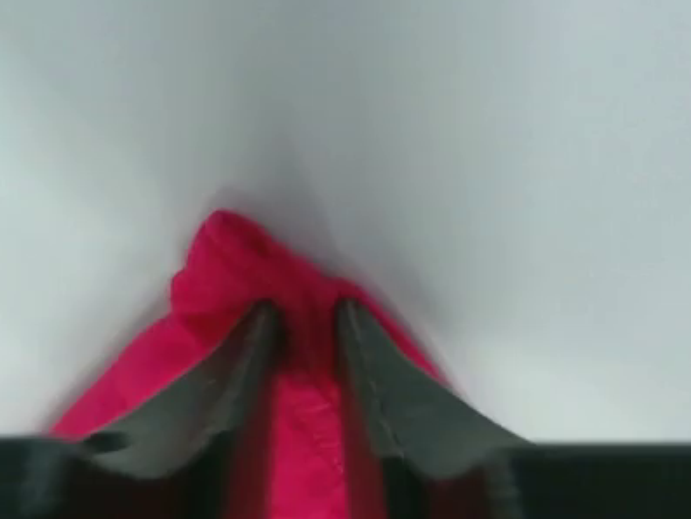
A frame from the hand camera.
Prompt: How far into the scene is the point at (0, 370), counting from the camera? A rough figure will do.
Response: 7 inches

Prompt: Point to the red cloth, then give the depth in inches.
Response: (230, 255), 5 inches

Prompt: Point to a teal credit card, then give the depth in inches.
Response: I'd need a view that shows the teal credit card, and this one doesn't.

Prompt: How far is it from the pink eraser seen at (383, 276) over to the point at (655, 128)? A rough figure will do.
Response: I can't tell, because I don't see any pink eraser.

